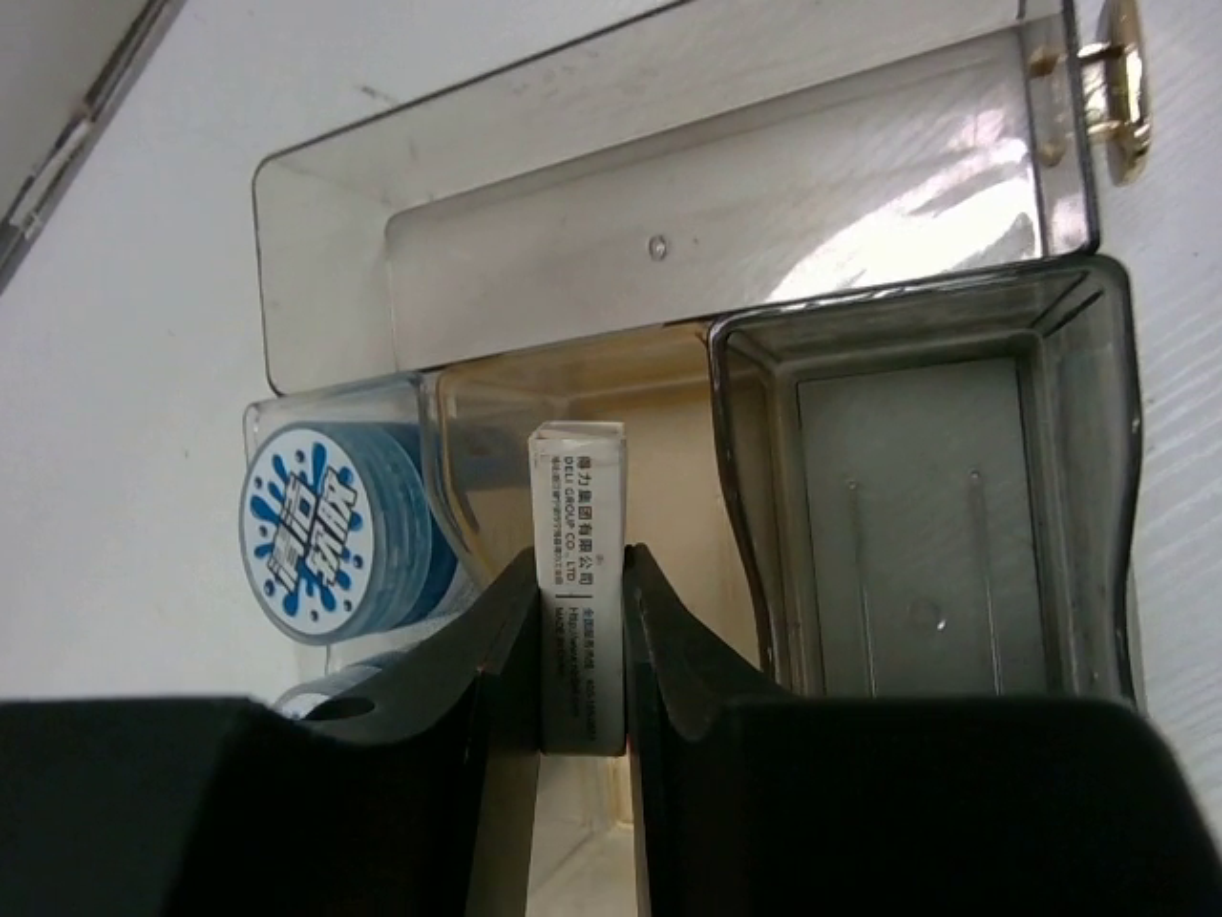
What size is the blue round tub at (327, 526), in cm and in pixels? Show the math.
Physical size ≈ 6.1 cm
Edges: (309, 423), (372, 633)
Apparent size = √((372 − 309)² + (633 − 423)²) = 219 px
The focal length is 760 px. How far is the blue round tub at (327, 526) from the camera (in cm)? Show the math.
Distance = focal length × physical size / apparent size = 760 × 6.1 / 219 = 21.2 cm
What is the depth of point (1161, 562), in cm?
18.9
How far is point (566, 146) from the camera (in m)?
0.258
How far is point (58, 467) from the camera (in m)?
0.393
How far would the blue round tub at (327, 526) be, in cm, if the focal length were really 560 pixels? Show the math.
Distance = focal length × physical size / apparent size = 560 × 6.1 / 219 = 15.6 cm
